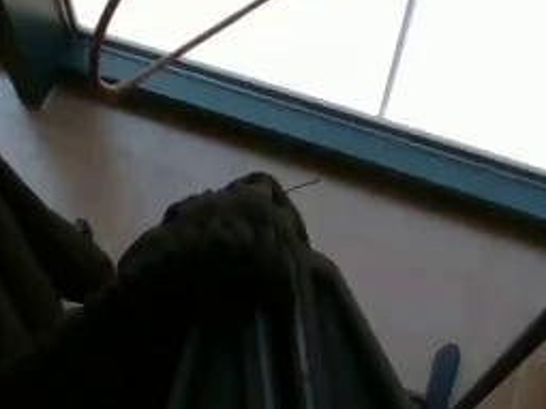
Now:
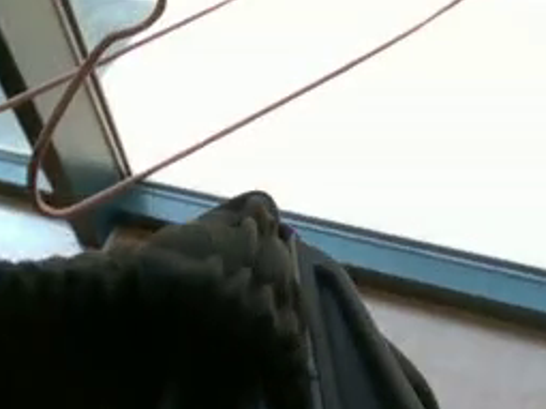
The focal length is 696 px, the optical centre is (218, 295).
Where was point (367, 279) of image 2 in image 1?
[308, 150]
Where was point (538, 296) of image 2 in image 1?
[469, 181]
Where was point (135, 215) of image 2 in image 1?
[74, 71]
